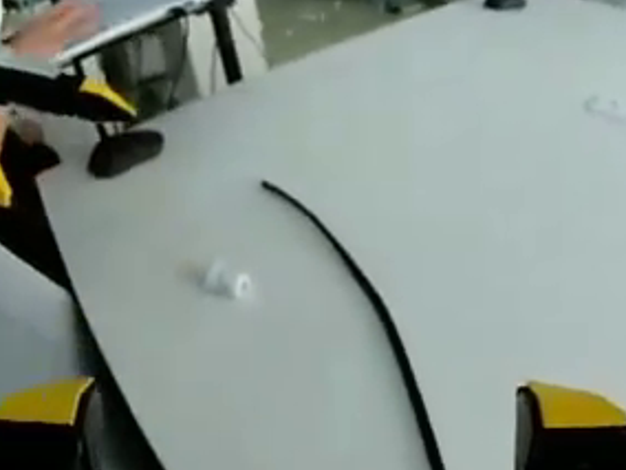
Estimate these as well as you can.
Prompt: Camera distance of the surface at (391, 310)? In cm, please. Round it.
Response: Approx. 32 cm.

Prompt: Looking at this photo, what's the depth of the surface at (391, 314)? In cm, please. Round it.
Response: Approx. 32 cm.

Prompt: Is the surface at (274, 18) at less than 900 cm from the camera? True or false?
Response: True.

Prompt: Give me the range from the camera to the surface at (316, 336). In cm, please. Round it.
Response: Approx. 31 cm.

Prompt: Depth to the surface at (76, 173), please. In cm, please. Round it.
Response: Approx. 54 cm.

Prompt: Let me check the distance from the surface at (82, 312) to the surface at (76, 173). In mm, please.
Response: Approx. 244 mm.

